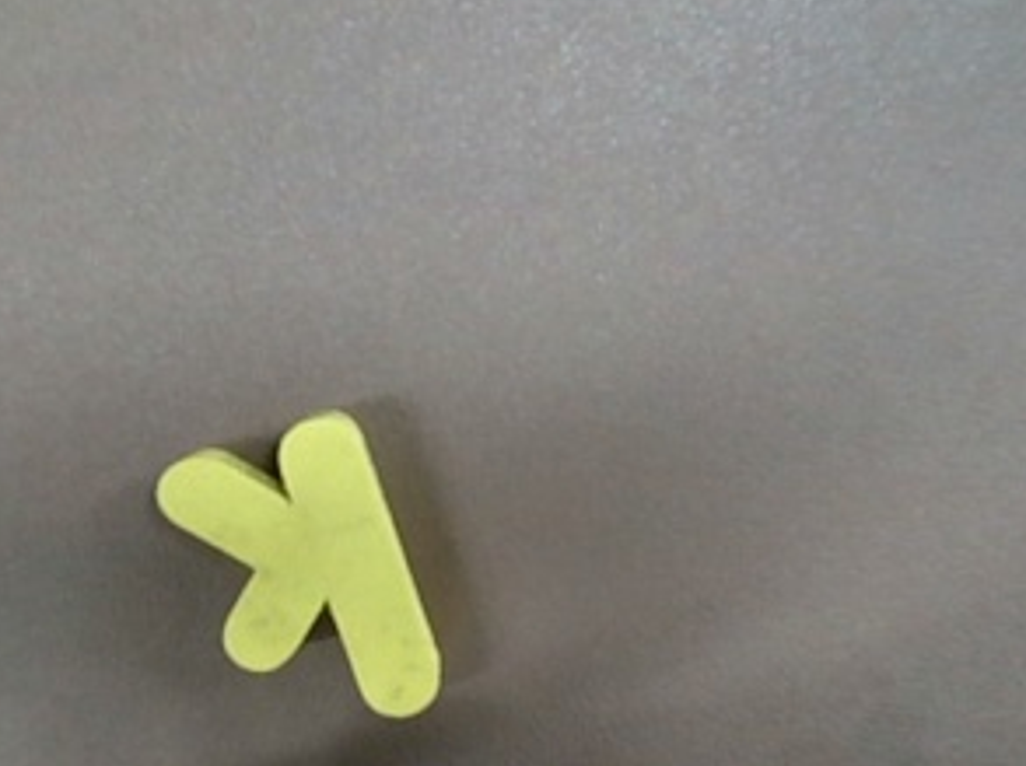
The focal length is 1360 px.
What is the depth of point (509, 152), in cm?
14.4
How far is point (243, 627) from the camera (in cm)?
14.4
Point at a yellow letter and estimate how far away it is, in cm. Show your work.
Position in the image: (309, 561)
Endpoints: (227, 611), (402, 550)
Size in the image = √((402 − 227)² + (611 − 550)²) = 185 px
Real size ≈ 2.0 cm
Depth = focal length × real size / size in the image = 1360 × 2.0 / 185 = 14.7 cm
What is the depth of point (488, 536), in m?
0.150
